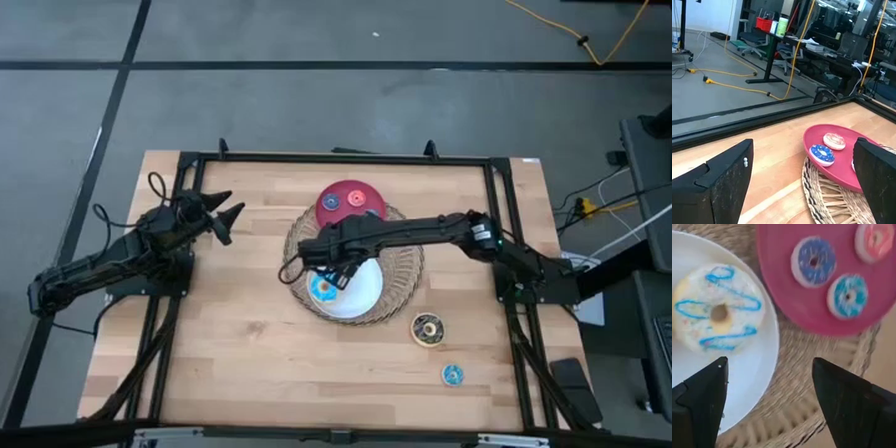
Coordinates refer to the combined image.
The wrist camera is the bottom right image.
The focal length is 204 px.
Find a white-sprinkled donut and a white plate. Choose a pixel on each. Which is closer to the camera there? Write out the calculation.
White-sprinkled donut: at (718, 308), depth ≈ 17.3 cm
White plate: at (763, 348), depth ≈ 20.8 cm
Depths: 17.3 < 20.8
Closer: white-sprinkled donut
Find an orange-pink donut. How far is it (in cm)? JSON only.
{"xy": [874, 239], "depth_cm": 22.4}
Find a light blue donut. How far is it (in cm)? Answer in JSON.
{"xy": [849, 294], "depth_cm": 22.6}
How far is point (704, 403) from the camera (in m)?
0.070
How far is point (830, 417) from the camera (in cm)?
8.8
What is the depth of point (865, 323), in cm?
23.4
